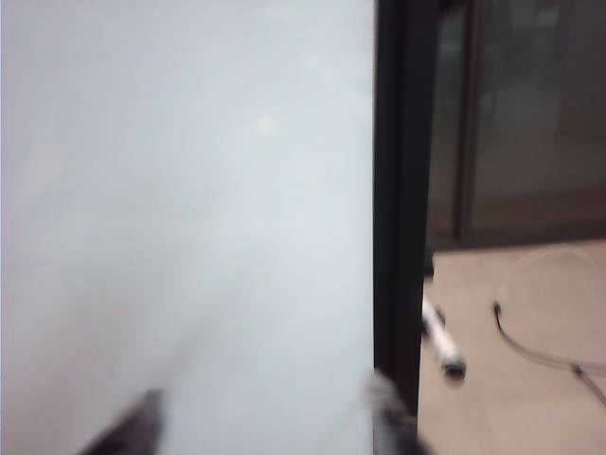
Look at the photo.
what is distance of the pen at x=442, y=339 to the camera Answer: roughly 13.0 in
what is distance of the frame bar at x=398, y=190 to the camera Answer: roughly 11.8 in
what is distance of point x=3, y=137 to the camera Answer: roughly 11.3 in
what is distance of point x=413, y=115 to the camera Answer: roughly 10.8 in
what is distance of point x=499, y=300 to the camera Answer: roughly 75.2 in
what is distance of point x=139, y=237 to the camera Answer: roughly 12.6 in
